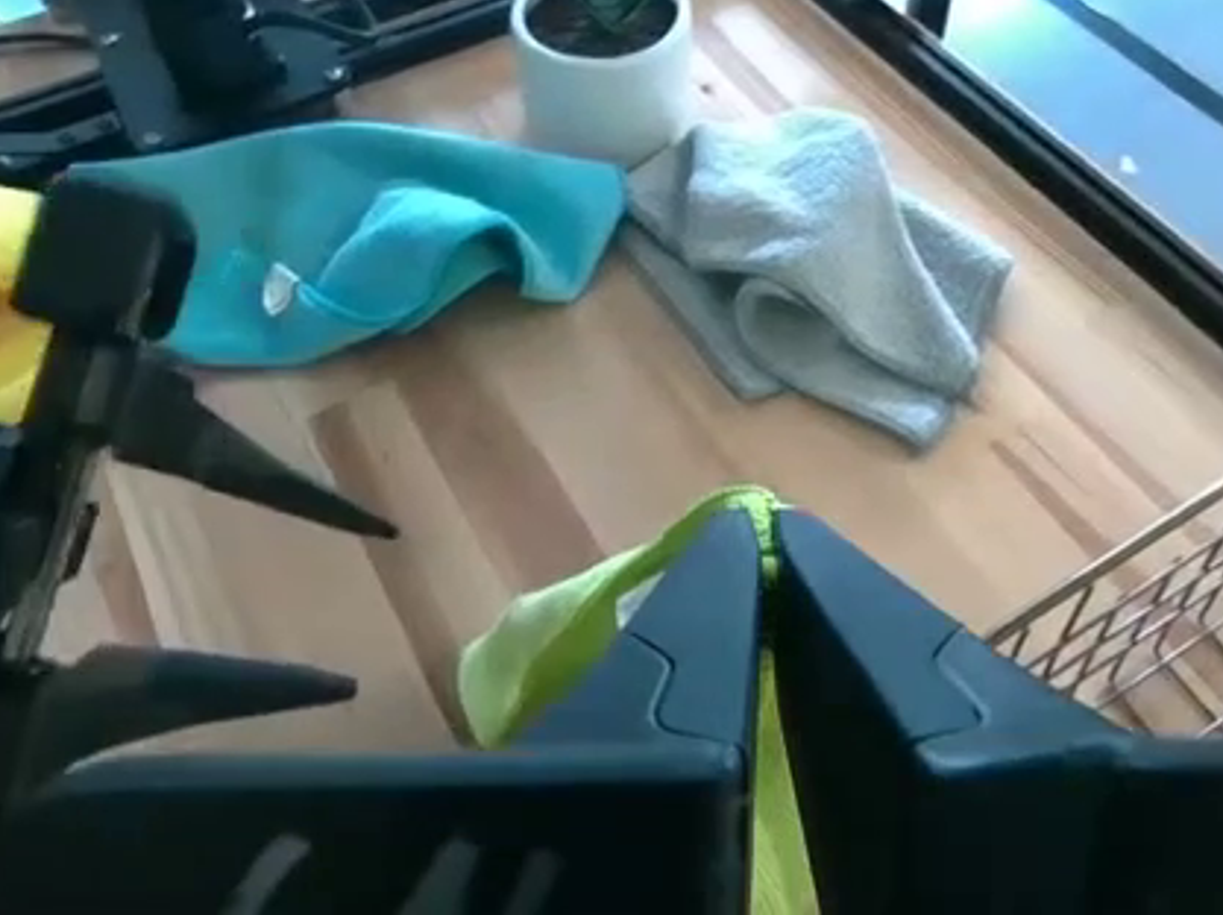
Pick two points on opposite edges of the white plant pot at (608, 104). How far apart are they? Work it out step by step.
Physical size ≈ 9.4 cm
Edge pixels: (520, 68), (690, 68)
Size in the image = 690 - 520 = 170 px
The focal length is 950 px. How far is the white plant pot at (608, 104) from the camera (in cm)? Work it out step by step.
Distance = focal length · physical size / size in the image = 950 · 9.4 / 170 = 52.5 cm
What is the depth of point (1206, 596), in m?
0.40
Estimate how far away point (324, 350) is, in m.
0.47
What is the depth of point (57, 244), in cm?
22.3
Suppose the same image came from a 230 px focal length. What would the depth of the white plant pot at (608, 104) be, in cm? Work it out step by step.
Distance = focal length · physical size / size in the image = 230 · 9.4 / 170 = 12.7 cm
